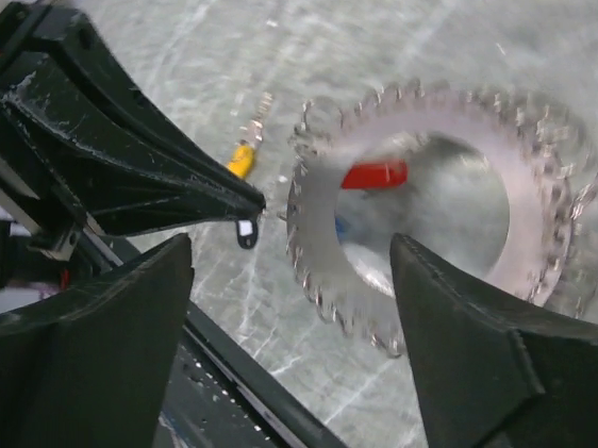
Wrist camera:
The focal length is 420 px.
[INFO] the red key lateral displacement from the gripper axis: 5.6 centimeters right
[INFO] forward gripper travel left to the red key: 8.8 centimeters
